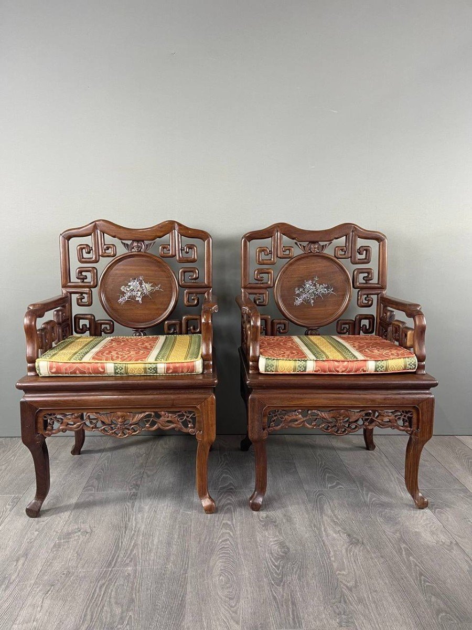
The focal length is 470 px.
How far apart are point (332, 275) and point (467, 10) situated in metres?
1.38

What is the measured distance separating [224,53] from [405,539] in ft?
7.01

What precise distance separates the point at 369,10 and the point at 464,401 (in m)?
1.95

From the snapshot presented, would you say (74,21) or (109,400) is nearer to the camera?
(109,400)

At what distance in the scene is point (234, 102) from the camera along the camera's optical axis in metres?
2.20

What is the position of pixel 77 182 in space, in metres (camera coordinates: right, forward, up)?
(-0.75, 2.22, 0.63)

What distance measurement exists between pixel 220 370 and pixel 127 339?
0.59 meters

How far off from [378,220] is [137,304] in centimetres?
123

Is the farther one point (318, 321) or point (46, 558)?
point (318, 321)

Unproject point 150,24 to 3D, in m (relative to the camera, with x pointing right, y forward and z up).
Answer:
(-0.39, 2.14, 1.33)

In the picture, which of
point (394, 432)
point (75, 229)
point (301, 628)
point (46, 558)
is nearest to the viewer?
point (301, 628)

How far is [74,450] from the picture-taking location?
85.6 inches

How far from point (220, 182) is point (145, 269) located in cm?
56

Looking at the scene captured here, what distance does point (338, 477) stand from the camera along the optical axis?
1.95 m

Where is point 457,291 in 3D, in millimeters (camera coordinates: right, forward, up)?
(1110, 2342, 120)

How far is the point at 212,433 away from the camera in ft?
5.45

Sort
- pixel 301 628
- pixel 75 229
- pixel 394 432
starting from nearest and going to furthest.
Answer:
pixel 301 628
pixel 75 229
pixel 394 432

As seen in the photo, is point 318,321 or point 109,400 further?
point 318,321

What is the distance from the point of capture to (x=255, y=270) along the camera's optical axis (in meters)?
2.14

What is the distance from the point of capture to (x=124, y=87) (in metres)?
2.18

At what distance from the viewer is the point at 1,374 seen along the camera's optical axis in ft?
7.72

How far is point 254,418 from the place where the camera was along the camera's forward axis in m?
1.67

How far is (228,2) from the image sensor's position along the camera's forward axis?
2135 mm
